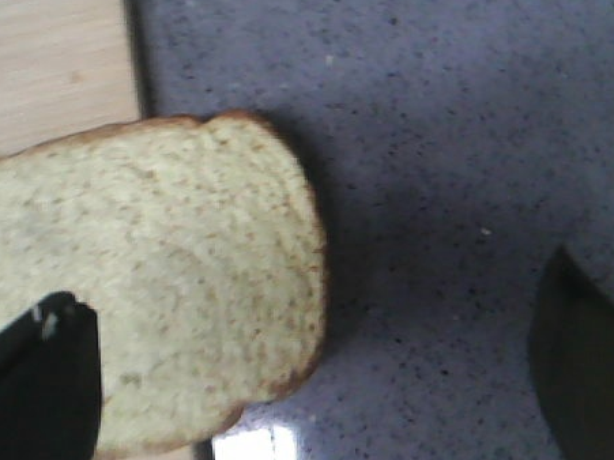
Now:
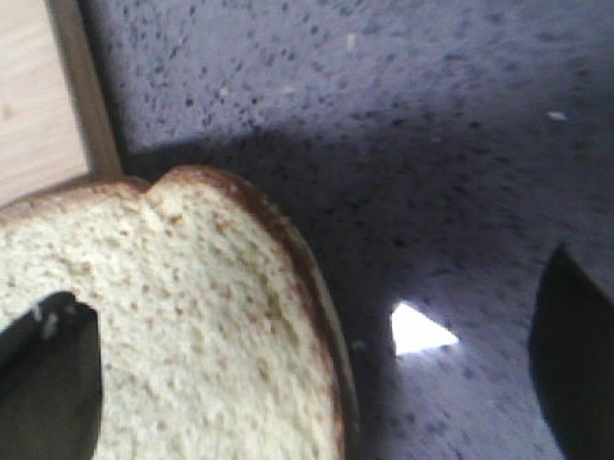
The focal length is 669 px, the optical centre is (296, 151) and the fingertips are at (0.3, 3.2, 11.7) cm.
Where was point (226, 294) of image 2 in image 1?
[256, 191]
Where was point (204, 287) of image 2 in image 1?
[241, 186]
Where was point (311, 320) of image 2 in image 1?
[313, 207]
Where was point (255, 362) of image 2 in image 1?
[273, 234]
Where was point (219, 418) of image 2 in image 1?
[245, 273]
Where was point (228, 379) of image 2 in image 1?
[253, 246]
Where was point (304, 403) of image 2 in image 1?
[305, 260]
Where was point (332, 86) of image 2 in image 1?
[314, 86]
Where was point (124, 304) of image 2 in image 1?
[180, 197]
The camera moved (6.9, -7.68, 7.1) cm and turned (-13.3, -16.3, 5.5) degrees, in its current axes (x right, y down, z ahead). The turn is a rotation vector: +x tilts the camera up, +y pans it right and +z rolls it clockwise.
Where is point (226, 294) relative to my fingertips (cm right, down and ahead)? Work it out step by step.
In image 1: (256, 191)
Lens distortion: small
Corrected for the turn = (256, 191) rotated by (13.3, 16.3, -5.5) degrees = (447, 27)
Parallax in y = 27 - 294 = -267 px
Pixels from centre = 27 - 151 = -124 px
Depth = (focal length * move down - pixels from centre * move ahead) / parallax = (669 * (-7.68) - (-124) * 7.1) / (-267) = (-5137.92 - (-880.4)) / (-267) = -4257.52 / (-267) = 15.9 cm
Right of the camera = (x - centre x) * depth / focal length = (226 - 296) * 15.9 / 669 = -1.7 cm
Down from the camera = (y - centre y) * depth / focal length = (294 - 151) * 15.9 / 669 = 3.4 cm
Offset = (right, down, depth) - fingertips = (-1.7, 3.4, 15.9) - (0.3, 3.2, 11.7) = (-2.0, 0.2, 4.2) cm
Between the fingers? no
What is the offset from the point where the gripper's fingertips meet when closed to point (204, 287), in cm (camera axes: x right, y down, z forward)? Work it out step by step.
In image 1: (241, 186)
Lens distortion: small
Corrected for the turn = (241, 186) rotated by (13.3, 16.3, -5.5) degrees = (431, 24)
Parallax in y = 24 - 287 = -263 px
Pixels from centre = 24 - 151 = -127 px
Depth = (focal length * move down - pixels from centre * move ahead) / parallax = (669 * (-7.68) - (-127) * 7.1) / (-263) = (-5137.92 - (-901.7)) / (-263) = -4236.22 / (-263) = 16.1 cm
Right of the camera = (x - centre x) * depth / focal length = (204 - 296) * 16.1 / 669 = -2.2 cm
Down from the camera = (y - centre y) * depth / focal length = (287 - 151) * 16.1 / 669 = 3.3 cm
Offset = (right, down, depth) - fingertips = (-2.2, 3.3, 16.1) - (0.3, 3.2, 11.7) = (-2.5, 0.1, 4.4) cm
Between the fingers? no
